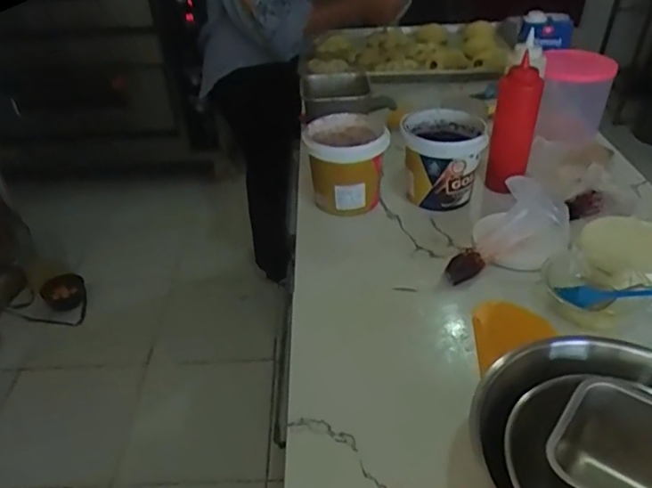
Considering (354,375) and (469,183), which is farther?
(469,183)

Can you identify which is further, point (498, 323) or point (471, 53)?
point (471, 53)

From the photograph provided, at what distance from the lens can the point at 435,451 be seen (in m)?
0.653

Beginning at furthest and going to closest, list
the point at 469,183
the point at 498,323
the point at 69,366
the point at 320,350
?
the point at 69,366, the point at 469,183, the point at 320,350, the point at 498,323

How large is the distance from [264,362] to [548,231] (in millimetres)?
1117

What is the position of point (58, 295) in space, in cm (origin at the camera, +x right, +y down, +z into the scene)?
(-89.7, 17.2, 181.4)

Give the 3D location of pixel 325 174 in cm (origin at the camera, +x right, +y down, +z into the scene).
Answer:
(-0.1, -10.6, 82.3)

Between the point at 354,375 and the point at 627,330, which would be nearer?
the point at 627,330

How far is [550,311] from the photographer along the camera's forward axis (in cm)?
66.3

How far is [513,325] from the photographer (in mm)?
664

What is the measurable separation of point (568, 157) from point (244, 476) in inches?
41.35

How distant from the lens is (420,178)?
0.831m

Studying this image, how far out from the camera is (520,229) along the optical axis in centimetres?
72.7

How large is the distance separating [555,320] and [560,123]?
46.4cm

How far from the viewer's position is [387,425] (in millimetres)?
680

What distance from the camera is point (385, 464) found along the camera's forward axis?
66.2cm

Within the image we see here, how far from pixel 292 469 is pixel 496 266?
375 mm

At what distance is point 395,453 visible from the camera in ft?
2.172

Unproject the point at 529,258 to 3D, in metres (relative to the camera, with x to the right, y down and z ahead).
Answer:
(0.281, 0.020, 0.748)

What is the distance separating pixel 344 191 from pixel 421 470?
40.4 cm

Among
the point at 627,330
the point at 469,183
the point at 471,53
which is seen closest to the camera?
the point at 627,330

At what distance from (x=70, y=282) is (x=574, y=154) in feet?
5.331

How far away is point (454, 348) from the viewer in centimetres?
68.2
